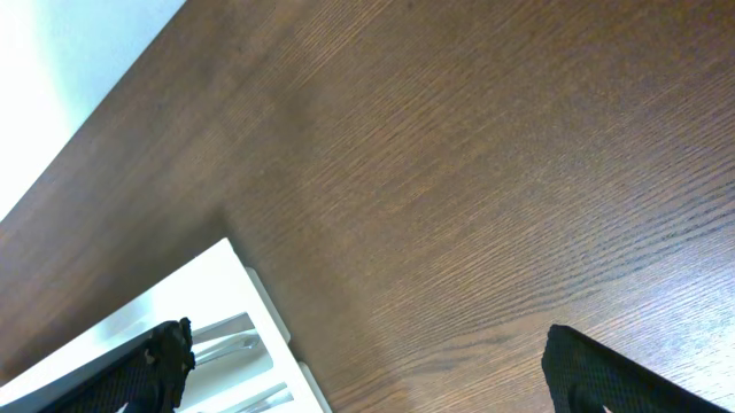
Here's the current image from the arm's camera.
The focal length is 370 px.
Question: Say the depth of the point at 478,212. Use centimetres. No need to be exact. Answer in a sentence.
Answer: Along the camera's viewing axis, the point at 478,212 is 29cm out.

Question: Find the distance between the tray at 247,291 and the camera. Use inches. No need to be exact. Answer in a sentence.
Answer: From the viewpoint of this photo, the tray at 247,291 is 12in away.

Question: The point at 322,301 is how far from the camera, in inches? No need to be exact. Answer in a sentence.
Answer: The point at 322,301 lies at roughly 13in from the camera.

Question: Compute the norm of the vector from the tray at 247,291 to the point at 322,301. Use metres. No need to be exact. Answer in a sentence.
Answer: The distance of the tray at 247,291 from the point at 322,301 is about 0.07m.

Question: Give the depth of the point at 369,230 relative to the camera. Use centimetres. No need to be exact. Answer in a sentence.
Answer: Looking through the camera, the point at 369,230 is about 32cm away.

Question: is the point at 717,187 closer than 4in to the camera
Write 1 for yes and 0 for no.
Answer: 0

